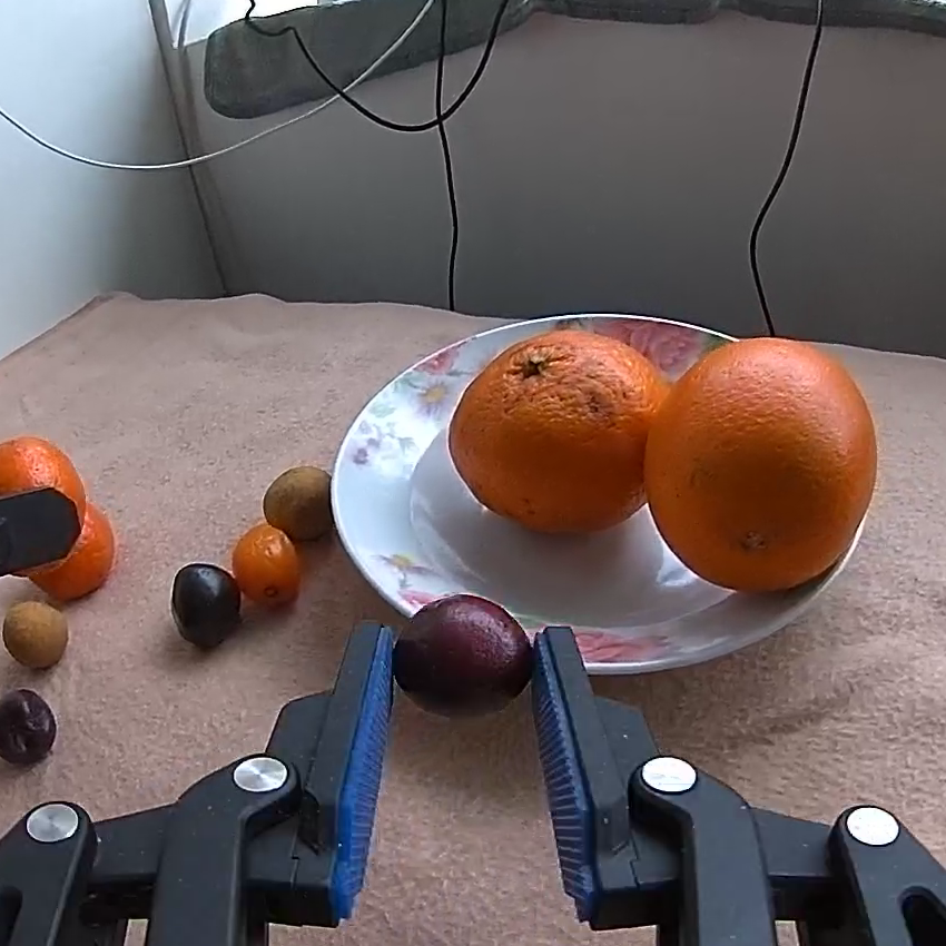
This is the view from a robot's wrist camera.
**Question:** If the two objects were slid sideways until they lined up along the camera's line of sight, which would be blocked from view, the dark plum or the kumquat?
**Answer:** the kumquat

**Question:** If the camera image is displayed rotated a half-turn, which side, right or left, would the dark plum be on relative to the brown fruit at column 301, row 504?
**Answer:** left

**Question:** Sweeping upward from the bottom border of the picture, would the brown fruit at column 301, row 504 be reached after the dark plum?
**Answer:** yes

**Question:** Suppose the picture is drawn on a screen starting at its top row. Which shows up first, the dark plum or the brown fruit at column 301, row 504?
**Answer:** the brown fruit

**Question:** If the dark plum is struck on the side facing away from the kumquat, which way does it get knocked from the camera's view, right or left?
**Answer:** left

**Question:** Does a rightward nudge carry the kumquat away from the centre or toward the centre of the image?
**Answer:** toward the centre

